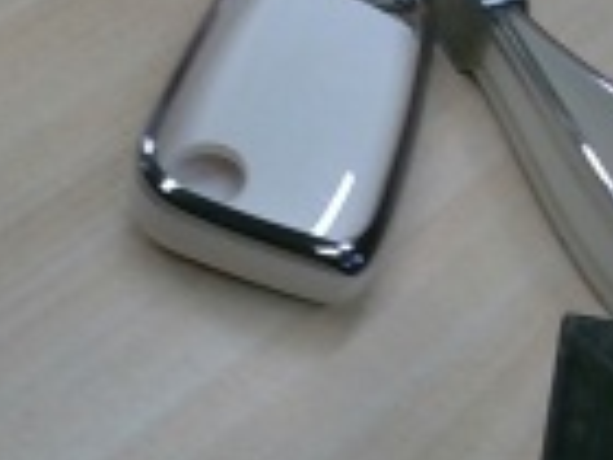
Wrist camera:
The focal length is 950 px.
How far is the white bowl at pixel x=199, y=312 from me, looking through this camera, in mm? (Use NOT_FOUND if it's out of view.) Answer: NOT_FOUND
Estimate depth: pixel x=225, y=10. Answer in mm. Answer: 172
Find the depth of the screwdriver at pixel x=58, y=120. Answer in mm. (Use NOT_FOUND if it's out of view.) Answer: NOT_FOUND
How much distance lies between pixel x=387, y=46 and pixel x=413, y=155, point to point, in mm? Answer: 19
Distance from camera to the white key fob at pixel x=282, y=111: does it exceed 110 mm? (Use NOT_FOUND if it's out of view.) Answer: Yes.
